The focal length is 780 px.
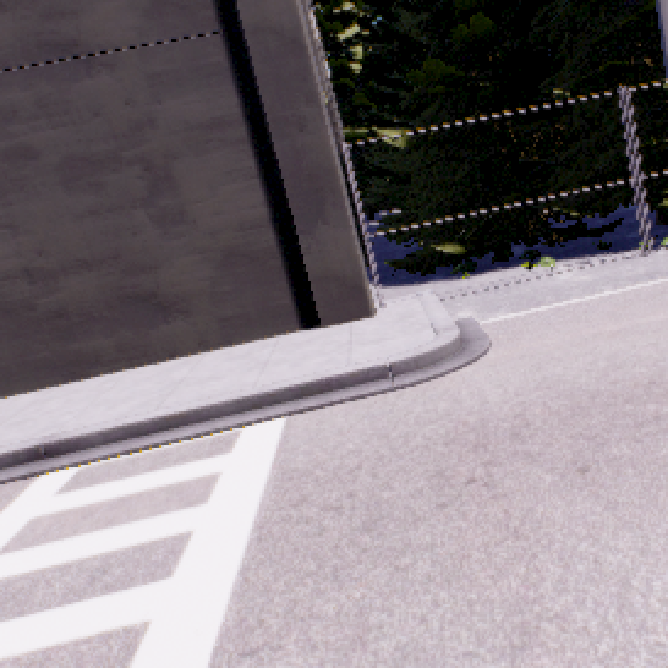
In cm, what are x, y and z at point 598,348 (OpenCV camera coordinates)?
(328, 19, 920)

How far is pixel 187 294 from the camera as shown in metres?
14.0

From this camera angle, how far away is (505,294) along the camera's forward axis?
13665 mm

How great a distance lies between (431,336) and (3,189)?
7.37 m

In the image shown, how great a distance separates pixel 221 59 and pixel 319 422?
691 centimetres

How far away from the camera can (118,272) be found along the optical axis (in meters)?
14.0

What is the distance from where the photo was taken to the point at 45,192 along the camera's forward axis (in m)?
13.8

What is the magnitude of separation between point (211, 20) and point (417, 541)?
1022 centimetres

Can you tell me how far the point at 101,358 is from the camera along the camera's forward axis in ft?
46.9

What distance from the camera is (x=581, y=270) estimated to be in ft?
46.6

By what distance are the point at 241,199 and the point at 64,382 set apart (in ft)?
14.0

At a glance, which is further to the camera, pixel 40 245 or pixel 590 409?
pixel 40 245

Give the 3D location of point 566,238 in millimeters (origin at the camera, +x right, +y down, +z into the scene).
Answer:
(5782, -2344, 18569)

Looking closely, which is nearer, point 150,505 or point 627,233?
point 150,505

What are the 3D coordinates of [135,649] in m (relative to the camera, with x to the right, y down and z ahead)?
(-1.19, 2.01, 5.29)

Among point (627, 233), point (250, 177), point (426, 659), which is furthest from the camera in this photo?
point (627, 233)

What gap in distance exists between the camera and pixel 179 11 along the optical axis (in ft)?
43.3

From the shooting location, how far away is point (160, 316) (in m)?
14.1

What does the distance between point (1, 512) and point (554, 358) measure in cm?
624

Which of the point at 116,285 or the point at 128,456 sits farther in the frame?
the point at 116,285

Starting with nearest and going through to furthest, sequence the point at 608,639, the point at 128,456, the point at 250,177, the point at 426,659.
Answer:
the point at 608,639, the point at 426,659, the point at 128,456, the point at 250,177

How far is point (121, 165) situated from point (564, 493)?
10197mm

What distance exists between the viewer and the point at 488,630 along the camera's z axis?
14.0ft
